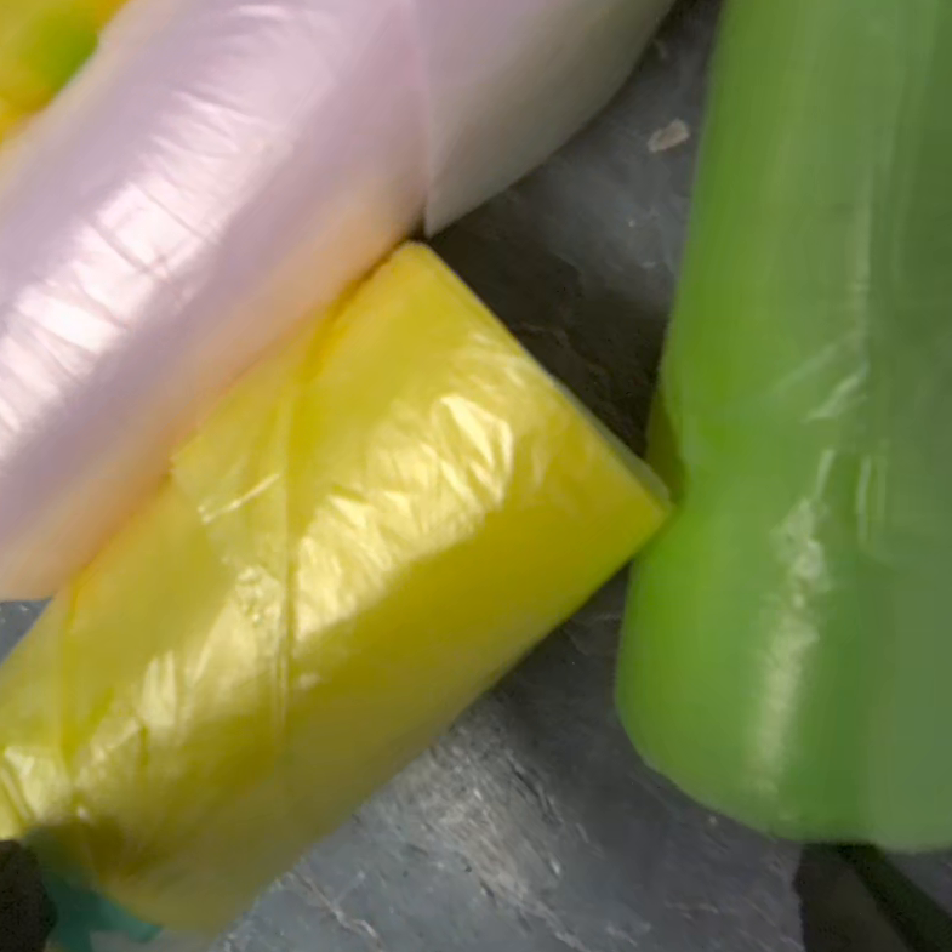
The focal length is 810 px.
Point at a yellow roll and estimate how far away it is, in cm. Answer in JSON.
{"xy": [393, 512], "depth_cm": 9.4}
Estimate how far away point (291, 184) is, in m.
0.097
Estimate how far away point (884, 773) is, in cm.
9.2
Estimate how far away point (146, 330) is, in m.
0.100
